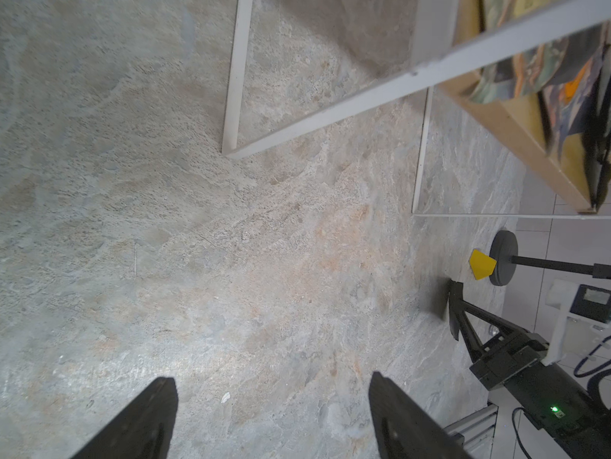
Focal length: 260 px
Which one is more distant from the lens: the spot at pixel 394,305 or the spot at pixel 61,297?
Answer:
spot at pixel 394,305
Camera distance of the spot at pixel 499,265 in cm? Leave out the unit.
Answer:
56.3
how far between the spot at pixel 394,305 and the spot at pixel 296,279
Use cm. Leave out the unit.
Answer:
18.0
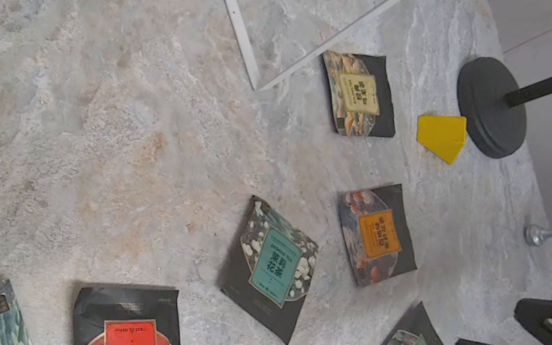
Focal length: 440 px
Which one is more distant from the lens: the spot at pixel 155,343 or the spot at pixel 454,104?
Answer:
spot at pixel 454,104
Camera distance of the spot at pixel 28,176 in cm? Leave out the unit.
Answer:
24.0
how far between the spot at pixel 28,176 and the spot at pixel 454,104
Use cm. Leave out the unit.
Answer:
49.3
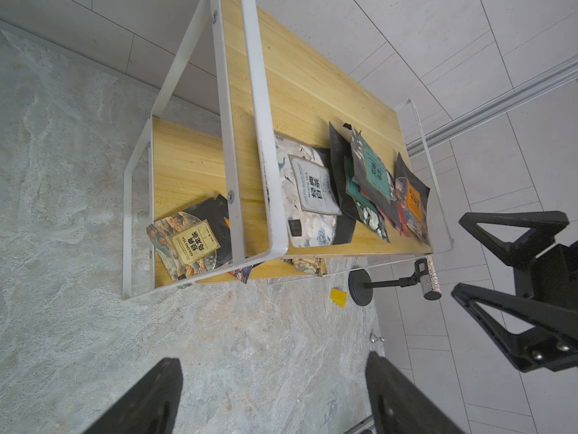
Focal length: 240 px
Which one is more distant from the lens: the spot at pixel 402,400 or the spot at pixel 252,124?
Answer:
spot at pixel 252,124
Camera distance of the spot at pixel 244,356 in cm? Leave out the unit.
Answer:
45.1
how far between the spot at pixel 402,400 and the spot at pixel 546,194
Use cm. Leave out the unit.
Answer:
79.0
